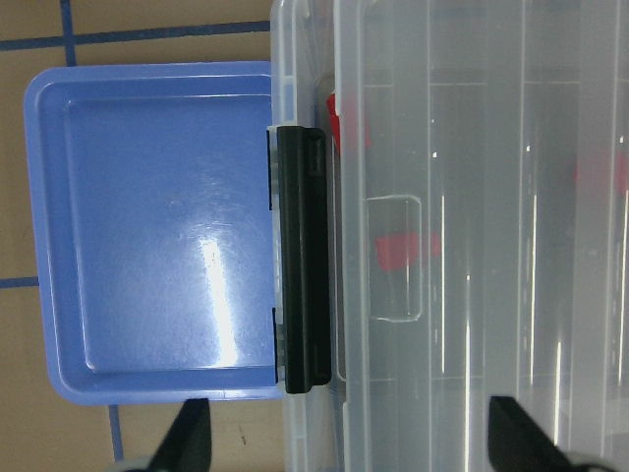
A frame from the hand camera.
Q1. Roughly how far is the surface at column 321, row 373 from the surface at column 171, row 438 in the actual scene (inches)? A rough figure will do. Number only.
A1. 8

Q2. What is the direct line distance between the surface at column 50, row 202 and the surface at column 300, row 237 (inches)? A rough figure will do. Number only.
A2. 12

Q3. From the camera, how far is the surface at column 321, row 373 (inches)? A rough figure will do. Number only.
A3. 12

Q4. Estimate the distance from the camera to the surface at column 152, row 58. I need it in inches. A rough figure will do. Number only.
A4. 18

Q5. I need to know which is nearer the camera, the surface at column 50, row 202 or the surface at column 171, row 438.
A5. surface at column 171, row 438

